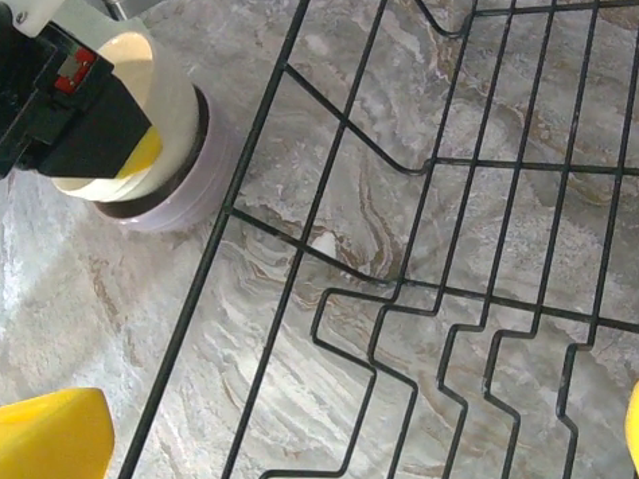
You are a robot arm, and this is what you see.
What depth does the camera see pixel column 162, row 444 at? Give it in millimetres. 361
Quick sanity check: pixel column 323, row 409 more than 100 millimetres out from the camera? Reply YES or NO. YES.
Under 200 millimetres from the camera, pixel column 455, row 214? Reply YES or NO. NO.
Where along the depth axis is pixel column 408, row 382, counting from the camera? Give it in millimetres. 290
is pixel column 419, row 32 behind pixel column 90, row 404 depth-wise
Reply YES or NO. YES.
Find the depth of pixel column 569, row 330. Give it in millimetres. 260
